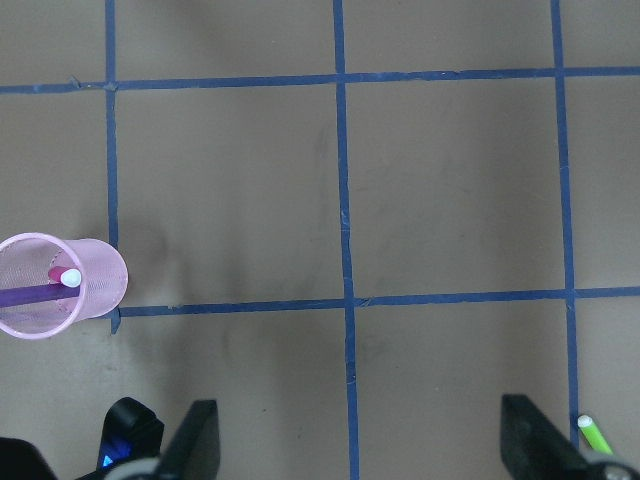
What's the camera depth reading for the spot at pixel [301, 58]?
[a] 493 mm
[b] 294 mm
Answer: a
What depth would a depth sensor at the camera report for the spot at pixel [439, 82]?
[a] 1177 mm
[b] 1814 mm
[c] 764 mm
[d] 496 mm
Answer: d
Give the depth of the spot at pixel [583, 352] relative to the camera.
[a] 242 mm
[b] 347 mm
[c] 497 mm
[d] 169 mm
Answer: c
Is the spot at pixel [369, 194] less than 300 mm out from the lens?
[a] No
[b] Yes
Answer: a
